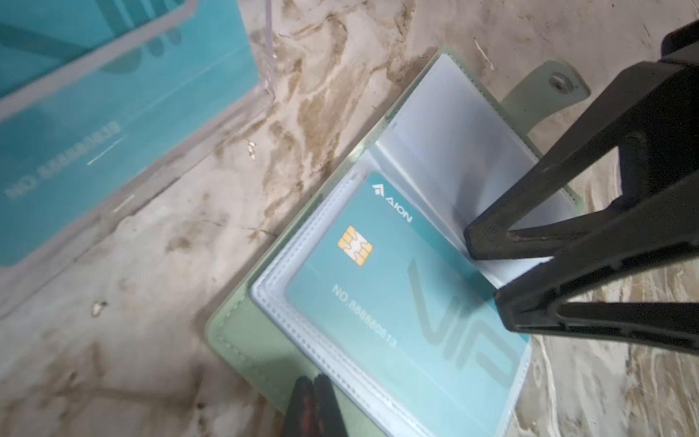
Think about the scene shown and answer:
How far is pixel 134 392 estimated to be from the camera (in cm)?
8.0

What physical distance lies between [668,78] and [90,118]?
163 millimetres

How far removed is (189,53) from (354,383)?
100mm

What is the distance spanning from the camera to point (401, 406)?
10.4 cm

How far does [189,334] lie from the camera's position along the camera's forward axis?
8.9cm

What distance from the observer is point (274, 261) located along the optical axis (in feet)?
0.321

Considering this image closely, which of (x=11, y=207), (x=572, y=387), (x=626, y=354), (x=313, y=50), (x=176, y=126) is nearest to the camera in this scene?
(x=11, y=207)

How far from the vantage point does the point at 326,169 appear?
12.3 centimetres

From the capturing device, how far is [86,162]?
0.233 feet

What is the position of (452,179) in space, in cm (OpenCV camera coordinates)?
(4.2, -1.5, 14.2)

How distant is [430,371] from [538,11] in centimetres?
22.4

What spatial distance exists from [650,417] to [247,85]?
0.764 feet

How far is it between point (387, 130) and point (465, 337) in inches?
3.08

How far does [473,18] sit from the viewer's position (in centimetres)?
18.9

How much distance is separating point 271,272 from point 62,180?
57 mm

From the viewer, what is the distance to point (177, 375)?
85mm

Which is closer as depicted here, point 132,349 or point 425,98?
point 132,349

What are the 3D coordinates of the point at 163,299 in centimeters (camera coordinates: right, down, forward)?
(-5.4, 2.2, 8.8)

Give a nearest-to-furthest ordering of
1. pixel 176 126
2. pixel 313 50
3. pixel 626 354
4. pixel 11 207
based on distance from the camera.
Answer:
1. pixel 11 207
2. pixel 176 126
3. pixel 313 50
4. pixel 626 354

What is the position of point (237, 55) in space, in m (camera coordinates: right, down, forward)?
(-0.035, -0.046, 0.094)

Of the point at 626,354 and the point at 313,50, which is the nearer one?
the point at 313,50

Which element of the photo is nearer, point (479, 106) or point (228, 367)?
point (228, 367)

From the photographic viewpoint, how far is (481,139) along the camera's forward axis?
0.516 ft
